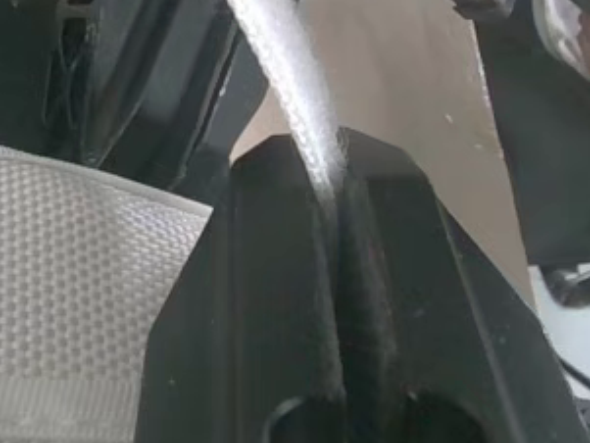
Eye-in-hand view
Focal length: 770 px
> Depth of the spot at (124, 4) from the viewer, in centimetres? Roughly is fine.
Around 11cm
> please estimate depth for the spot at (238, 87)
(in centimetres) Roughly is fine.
Around 12cm
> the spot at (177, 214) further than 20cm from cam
No
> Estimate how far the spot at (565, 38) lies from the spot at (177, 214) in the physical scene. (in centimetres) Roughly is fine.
Around 79cm
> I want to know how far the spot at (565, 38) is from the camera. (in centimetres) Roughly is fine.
Around 81cm
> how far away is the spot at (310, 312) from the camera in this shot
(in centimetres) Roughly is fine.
Around 6cm
